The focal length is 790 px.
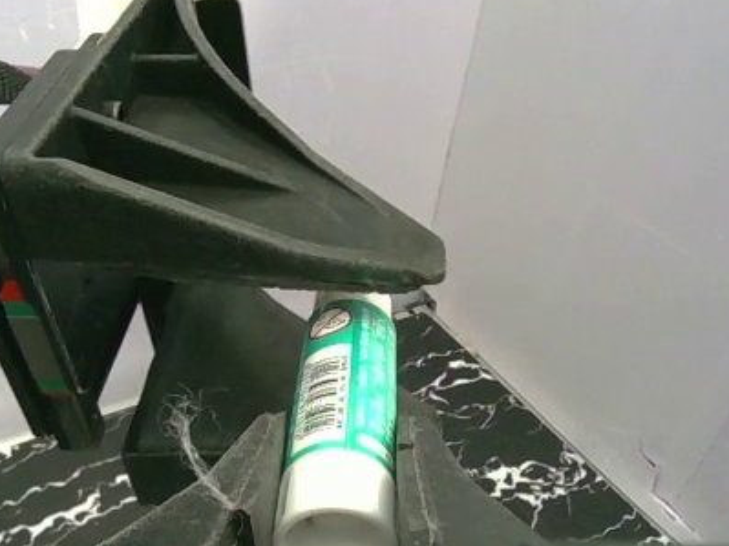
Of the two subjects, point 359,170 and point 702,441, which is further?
point 359,170

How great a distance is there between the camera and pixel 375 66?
2.538 feet

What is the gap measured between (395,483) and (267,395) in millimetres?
78

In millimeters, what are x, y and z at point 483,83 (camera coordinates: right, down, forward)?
(124, -196, 838)

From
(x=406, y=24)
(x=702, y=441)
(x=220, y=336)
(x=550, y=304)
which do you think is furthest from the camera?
(x=550, y=304)

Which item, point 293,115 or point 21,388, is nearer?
point 21,388

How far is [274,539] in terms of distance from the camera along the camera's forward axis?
0.12m

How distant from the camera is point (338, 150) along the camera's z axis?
2.636 ft

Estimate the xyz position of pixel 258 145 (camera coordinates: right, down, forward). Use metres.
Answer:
(-0.024, -0.028, 0.182)

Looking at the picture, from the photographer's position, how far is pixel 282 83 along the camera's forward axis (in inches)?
28.37

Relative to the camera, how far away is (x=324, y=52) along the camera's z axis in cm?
72.9

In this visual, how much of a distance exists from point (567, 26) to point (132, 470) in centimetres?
65.8

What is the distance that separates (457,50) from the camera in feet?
2.70

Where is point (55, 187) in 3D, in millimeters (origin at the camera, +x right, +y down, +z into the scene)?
(-56, -15, 146)

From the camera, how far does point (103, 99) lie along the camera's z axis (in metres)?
0.18

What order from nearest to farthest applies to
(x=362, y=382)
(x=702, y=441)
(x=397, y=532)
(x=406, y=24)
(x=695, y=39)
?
(x=397, y=532)
(x=362, y=382)
(x=695, y=39)
(x=702, y=441)
(x=406, y=24)

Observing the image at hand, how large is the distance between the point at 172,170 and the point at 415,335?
30.05 inches

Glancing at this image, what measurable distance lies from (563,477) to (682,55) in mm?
399

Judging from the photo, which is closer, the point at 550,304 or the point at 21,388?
the point at 21,388

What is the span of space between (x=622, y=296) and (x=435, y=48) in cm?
30.6

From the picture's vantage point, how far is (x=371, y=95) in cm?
79.0

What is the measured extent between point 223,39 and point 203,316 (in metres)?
0.10

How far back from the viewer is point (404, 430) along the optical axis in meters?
0.13
